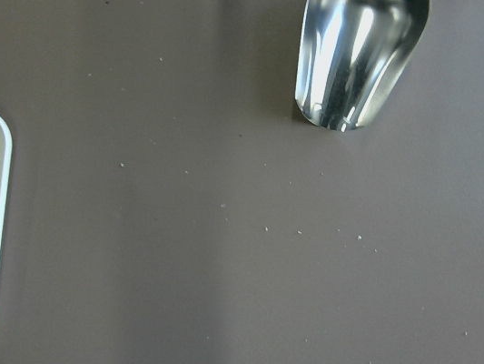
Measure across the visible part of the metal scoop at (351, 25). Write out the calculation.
Actual size ≈ 9.2 cm
Endpoints: (304, 19), (419, 36)
Apparent size = √((419 − 304)² + (36 − 19)²) = 116 px
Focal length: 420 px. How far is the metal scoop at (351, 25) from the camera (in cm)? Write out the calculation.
Depth = focal length × actual size / apparent size = 420 × 9.2 / 116 = 33.3 cm
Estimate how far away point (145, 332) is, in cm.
36.1
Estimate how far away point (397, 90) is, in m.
0.367
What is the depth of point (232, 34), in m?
0.371
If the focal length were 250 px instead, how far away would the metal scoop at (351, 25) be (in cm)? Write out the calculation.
Depth = focal length × actual size / apparent size = 250 × 9.2 / 116 = 19.8 cm
